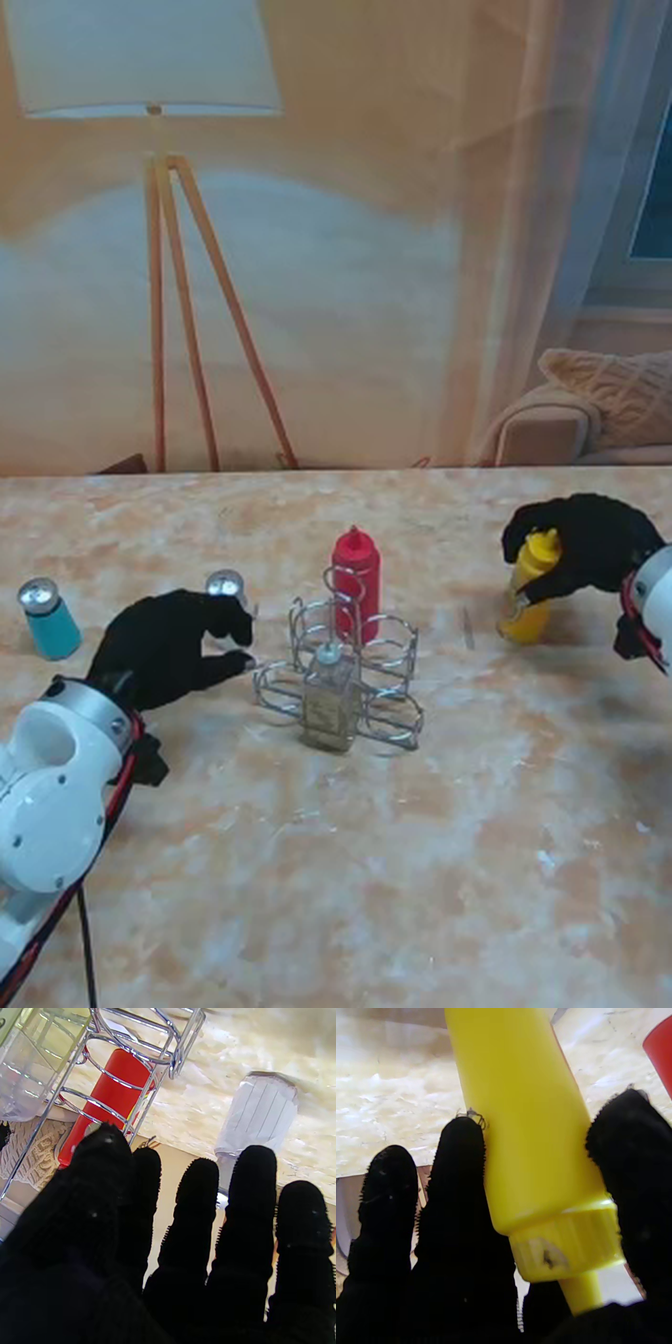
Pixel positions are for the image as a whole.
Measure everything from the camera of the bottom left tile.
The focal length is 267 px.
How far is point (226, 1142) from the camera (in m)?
0.176
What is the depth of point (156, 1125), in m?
0.409
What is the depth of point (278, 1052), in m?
0.156
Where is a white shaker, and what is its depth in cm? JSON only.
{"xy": [259, 1118], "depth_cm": 17.2}
